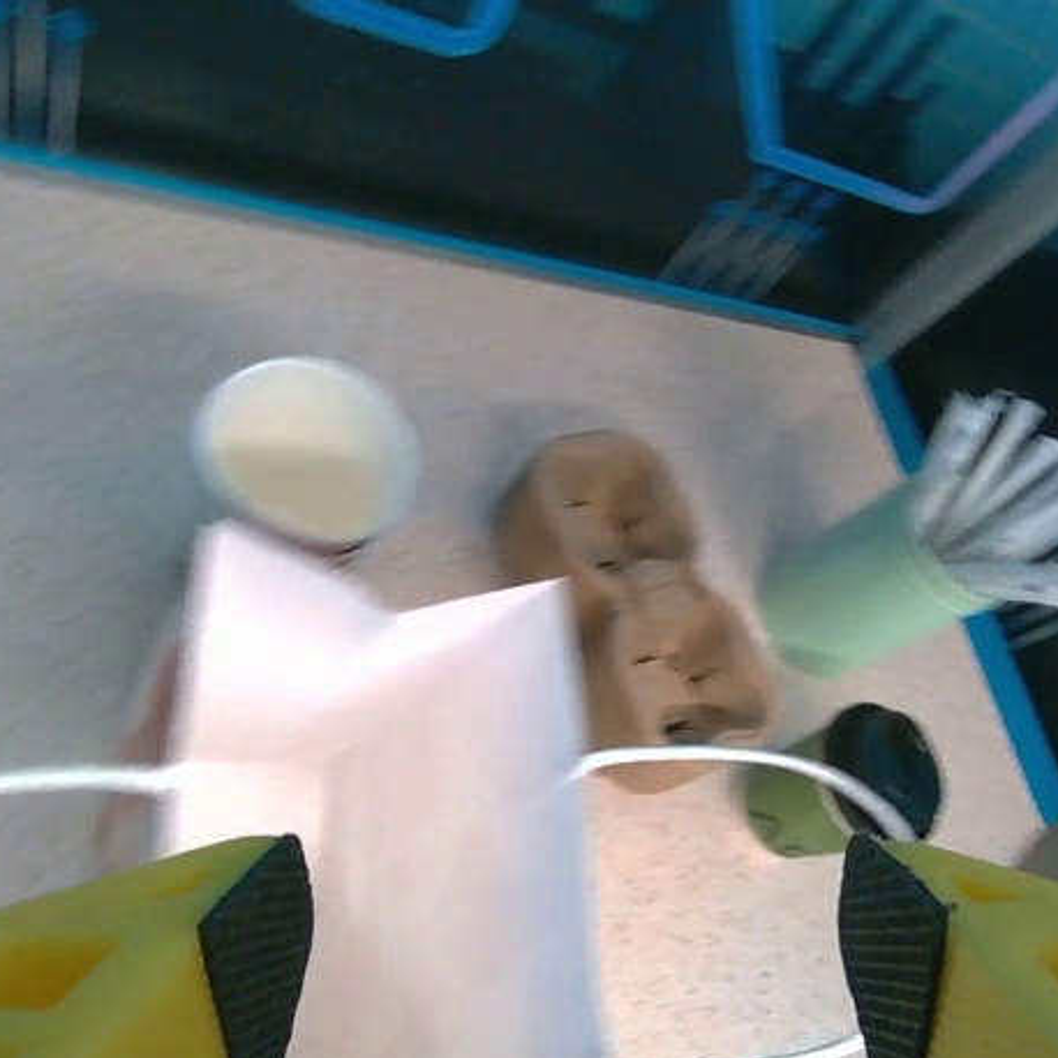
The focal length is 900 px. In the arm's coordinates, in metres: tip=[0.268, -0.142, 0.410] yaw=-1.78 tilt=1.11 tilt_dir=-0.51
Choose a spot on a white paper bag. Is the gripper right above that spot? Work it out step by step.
White paper bag: pixel (458, 791)
Going straight down, the gripper lands at: (116, 1044)
Offset right in the picture ≈ 0.076 m
Offset up in the picture ≈ 0.077 m
Picture right, in the arm's axes = (cos(yaw), sin(yaw)) = (cos(-1.78), sin(-1.78)) = (-0.208, -0.978)
Picture up, in the arm's axes = (-sin(yaw), cos(yaw)) = (0.978, -0.208)
Move = offset right · picture right + offset up · picture up = 0.076 · (-0.208, -0.978) + 0.077 · (0.978, -0.208) = (0.059, -0.090) m
Target = tip + move = (0.268, -0.142) + (0.059, -0.090) = (0.327, -0.232) m
Distance to move = √(0.059² + (-0.090)²) = 0.108 m
Lined up (within 0.02 m)? 0.108 ≥ 0.02, so no
